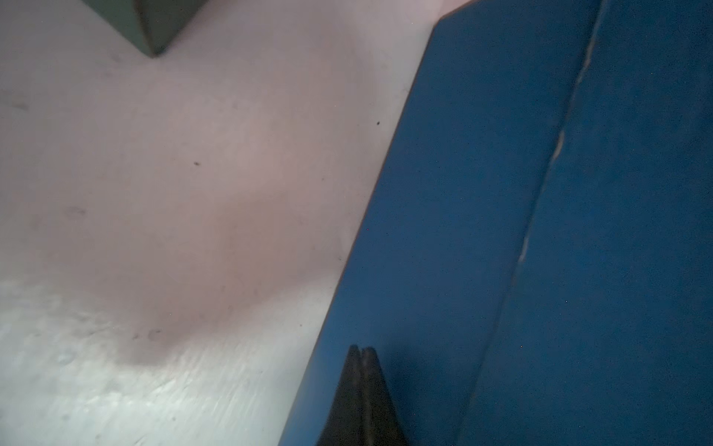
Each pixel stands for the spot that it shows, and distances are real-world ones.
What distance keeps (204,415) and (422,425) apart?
0.09m

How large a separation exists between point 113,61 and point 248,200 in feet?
0.17

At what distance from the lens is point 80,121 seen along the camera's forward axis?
71mm

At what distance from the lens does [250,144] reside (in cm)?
9.8

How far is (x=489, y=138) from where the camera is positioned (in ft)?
0.31

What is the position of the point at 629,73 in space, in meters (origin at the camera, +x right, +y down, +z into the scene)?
(0.067, -0.034, 0.061)

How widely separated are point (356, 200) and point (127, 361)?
0.354 feet

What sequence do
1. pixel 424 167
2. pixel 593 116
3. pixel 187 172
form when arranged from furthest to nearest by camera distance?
1. pixel 424 167
2. pixel 187 172
3. pixel 593 116

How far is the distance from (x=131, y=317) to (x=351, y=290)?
85 millimetres

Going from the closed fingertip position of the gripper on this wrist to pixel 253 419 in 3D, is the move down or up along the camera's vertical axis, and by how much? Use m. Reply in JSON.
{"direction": "down", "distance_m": 0.039}

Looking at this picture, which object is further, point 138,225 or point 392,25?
point 392,25

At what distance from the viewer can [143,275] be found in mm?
86

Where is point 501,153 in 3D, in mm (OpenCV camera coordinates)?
(51, -22, 88)

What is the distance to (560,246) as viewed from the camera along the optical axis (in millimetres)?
64

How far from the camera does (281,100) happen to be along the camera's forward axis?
102 millimetres

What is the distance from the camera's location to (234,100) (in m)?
0.09

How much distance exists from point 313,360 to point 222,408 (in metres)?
0.04

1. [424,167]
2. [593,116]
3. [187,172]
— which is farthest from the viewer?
[424,167]

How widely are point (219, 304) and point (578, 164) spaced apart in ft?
0.42

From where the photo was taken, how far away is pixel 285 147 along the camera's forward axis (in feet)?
0.35

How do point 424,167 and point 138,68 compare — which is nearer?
point 138,68

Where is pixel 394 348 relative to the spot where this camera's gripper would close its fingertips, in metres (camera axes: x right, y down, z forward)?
(0.014, -0.003, 0.003)

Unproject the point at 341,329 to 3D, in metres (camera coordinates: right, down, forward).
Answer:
(-0.008, 0.051, 0.123)

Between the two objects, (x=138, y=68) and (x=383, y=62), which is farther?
(x=383, y=62)

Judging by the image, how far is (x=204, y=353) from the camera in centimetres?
10.2

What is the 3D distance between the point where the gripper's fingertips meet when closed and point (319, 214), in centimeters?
6.2

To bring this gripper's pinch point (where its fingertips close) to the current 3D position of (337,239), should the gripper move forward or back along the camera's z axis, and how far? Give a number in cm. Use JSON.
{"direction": "forward", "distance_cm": 3.5}
